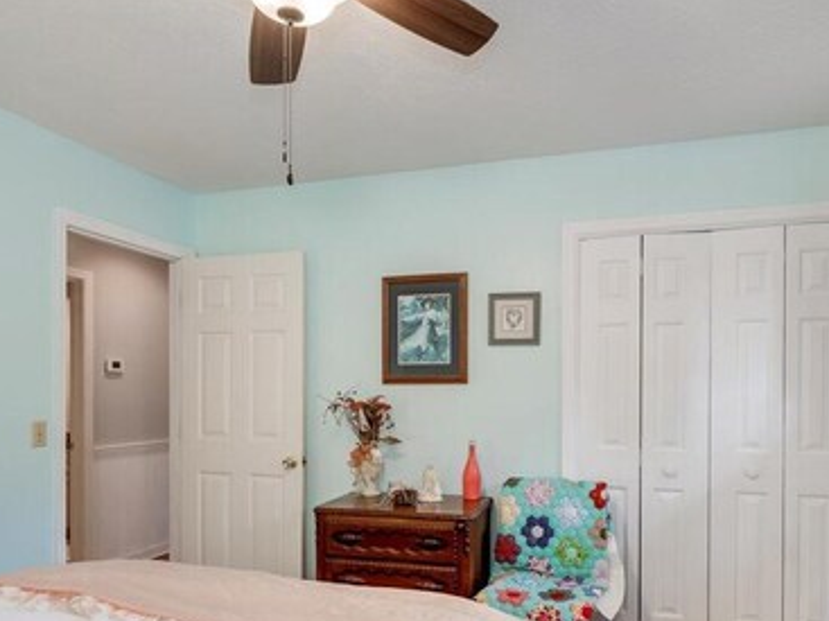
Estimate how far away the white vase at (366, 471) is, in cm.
327.3
